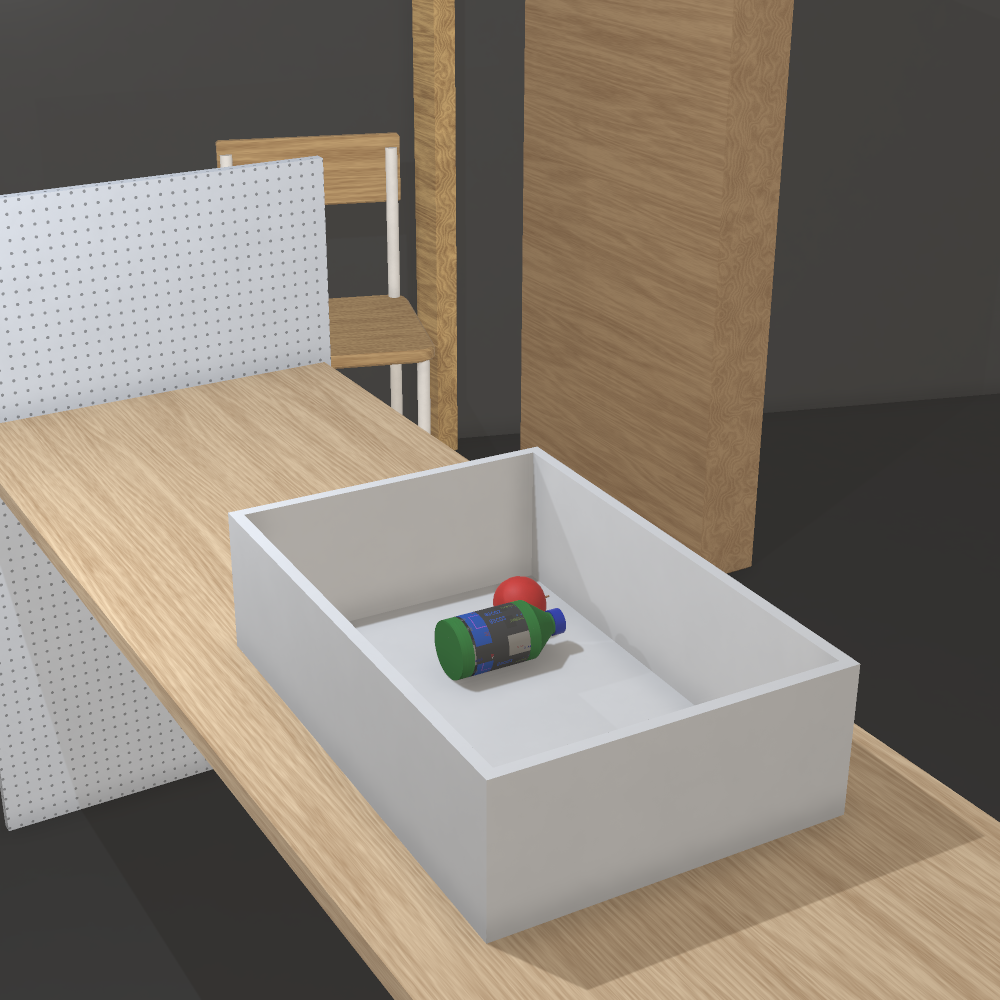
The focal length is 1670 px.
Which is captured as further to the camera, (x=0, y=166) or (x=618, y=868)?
(x=0, y=166)

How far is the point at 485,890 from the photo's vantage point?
4.721ft

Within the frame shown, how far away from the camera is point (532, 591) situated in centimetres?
193.5

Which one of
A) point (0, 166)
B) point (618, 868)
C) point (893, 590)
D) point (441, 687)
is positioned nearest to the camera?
point (618, 868)

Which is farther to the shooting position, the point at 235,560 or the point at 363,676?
the point at 235,560

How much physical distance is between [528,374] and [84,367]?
66.24 inches

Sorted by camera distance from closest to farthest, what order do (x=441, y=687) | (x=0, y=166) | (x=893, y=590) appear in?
(x=441, y=687)
(x=893, y=590)
(x=0, y=166)

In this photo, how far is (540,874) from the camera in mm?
1463

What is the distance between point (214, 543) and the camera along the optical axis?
85.89 inches

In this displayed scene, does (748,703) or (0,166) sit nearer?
(748,703)

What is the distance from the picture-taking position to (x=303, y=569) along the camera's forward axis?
6.322ft

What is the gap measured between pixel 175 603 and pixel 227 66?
86.53 inches

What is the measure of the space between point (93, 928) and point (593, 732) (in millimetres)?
1184

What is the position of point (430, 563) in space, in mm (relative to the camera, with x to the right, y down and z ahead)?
(-84, 76, 2013)

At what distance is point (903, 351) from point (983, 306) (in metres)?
0.253

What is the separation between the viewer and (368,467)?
241.0 cm

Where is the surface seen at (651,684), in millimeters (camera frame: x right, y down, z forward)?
(168, 205, 1856)

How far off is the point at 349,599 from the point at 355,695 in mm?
359

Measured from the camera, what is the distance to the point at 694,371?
3514 millimetres

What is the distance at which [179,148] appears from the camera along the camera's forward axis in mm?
3948

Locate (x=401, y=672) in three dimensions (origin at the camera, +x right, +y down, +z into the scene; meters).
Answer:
(-0.111, 0.194, 1.878)

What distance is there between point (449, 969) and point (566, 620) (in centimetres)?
62.8

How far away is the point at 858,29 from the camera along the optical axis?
4205mm
